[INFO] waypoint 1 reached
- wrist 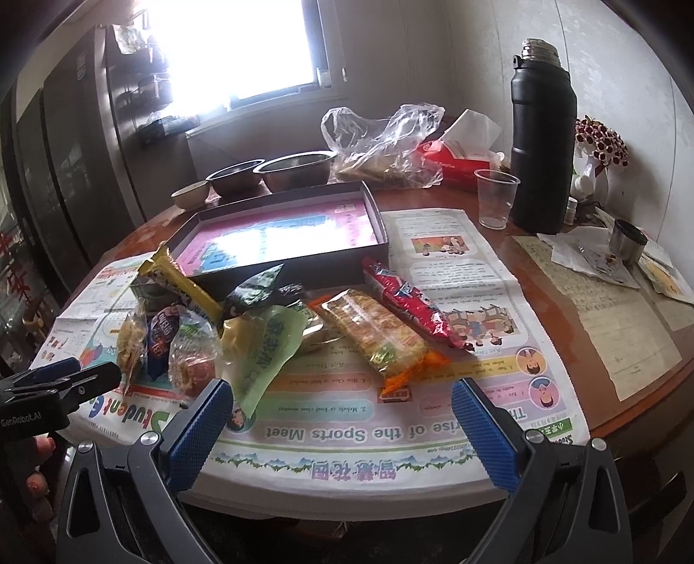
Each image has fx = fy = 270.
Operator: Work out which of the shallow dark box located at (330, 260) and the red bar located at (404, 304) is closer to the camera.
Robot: red bar
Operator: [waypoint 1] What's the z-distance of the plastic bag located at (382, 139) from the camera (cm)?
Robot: 36.5
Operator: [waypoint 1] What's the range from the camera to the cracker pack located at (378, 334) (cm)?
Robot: 17.6
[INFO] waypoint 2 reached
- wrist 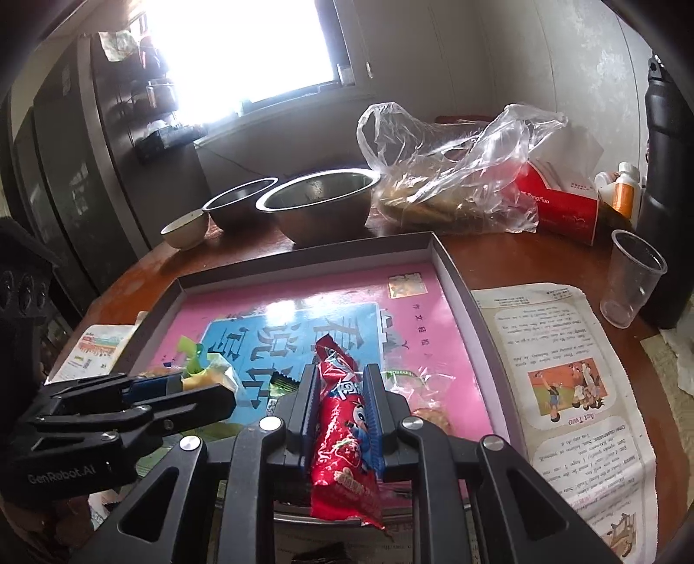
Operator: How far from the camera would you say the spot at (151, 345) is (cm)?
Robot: 22.7
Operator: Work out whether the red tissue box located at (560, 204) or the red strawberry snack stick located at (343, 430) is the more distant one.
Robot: red tissue box
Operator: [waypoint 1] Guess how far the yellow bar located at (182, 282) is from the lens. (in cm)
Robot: 21.1
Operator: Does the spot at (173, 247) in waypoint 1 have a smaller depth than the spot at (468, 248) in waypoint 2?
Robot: No
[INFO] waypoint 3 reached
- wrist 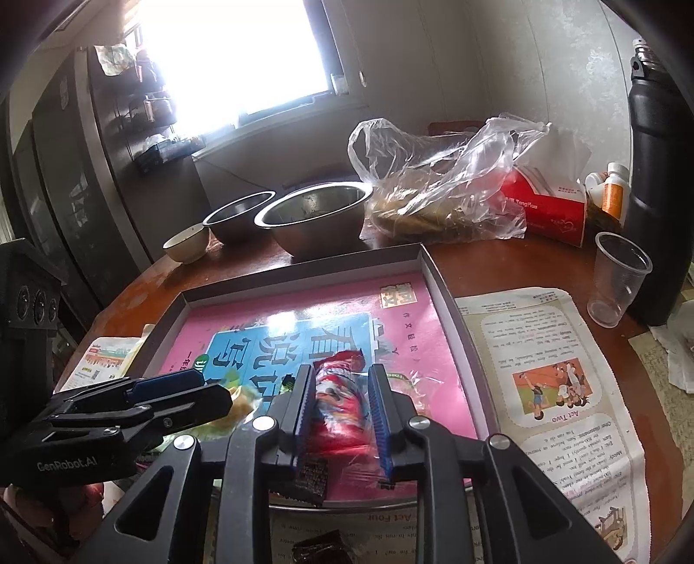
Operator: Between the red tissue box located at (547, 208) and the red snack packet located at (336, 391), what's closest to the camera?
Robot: red snack packet
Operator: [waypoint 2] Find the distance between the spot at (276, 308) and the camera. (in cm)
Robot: 24.5
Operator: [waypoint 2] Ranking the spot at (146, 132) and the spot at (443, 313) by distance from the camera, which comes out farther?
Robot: spot at (146, 132)
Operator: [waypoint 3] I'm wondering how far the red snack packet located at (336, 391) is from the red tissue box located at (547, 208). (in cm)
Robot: 35.0
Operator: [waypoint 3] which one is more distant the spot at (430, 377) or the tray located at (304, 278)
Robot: tray located at (304, 278)
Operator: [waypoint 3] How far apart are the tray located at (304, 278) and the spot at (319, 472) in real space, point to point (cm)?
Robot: 20.4
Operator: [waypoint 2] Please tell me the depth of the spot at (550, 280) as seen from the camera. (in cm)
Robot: 21.2
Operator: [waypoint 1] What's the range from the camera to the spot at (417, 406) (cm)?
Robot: 15.7
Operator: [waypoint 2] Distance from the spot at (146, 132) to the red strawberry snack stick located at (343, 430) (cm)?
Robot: 117.6
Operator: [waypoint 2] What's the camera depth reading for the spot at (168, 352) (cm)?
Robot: 22.3
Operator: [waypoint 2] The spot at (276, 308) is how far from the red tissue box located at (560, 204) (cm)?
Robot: 37.1
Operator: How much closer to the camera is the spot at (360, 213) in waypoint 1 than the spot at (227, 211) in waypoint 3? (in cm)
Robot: 18.2
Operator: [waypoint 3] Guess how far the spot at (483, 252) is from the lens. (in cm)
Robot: 29.6
